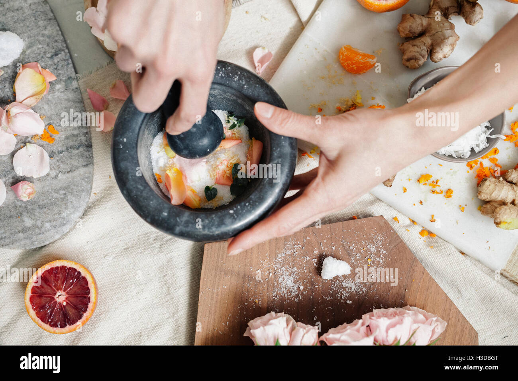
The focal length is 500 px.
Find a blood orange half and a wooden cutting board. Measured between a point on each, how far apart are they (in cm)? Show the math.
Blood orange half: pixel (61, 296), depth ≈ 48.7 cm
Wooden cutting board: pixel (310, 293), depth ≈ 49.2 cm
Gap across the image ≈ 24.6 cm
Depth gap = 49.2 - 48.7 = 0.5 cm
Distance = √(gap across the image² + depth gap²) = √(24.6² + 0.5²) = 24.6 cm
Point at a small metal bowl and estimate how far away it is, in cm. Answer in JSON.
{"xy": [434, 79], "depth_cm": 49.5}
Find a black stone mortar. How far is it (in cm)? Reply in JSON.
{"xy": [222, 217], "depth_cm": 37.6}
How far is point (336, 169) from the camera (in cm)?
38.9
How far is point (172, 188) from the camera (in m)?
0.415
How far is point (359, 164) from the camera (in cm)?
38.8
